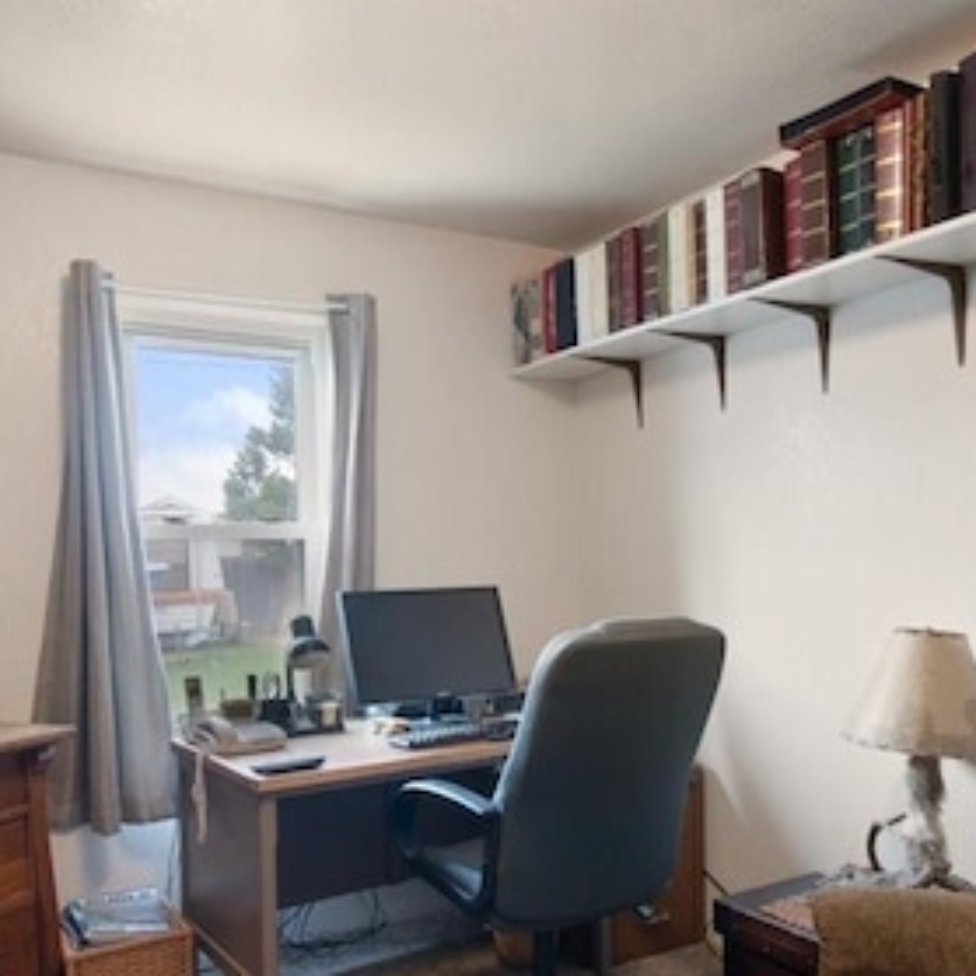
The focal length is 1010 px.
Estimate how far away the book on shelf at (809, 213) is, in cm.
235.4
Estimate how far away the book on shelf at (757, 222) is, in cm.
248.5
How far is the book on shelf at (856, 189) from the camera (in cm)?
225.6
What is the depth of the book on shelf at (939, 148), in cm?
206.6
